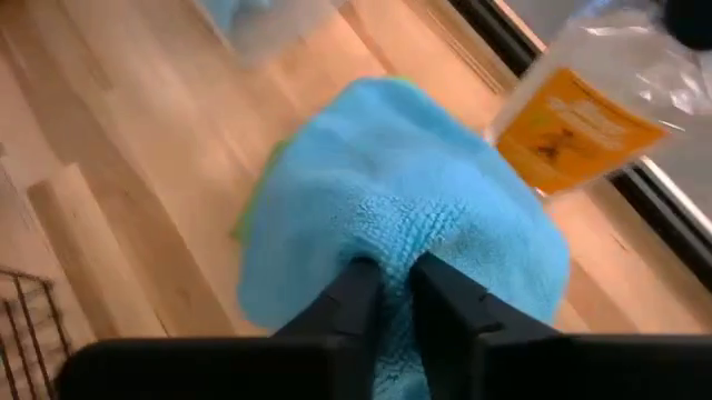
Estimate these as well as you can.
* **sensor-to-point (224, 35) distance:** 32 cm.
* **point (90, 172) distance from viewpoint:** 30 cm.
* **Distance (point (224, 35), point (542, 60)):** 27 cm.
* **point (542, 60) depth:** 20 cm.
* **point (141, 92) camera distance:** 32 cm.
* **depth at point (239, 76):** 32 cm.
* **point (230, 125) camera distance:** 31 cm.
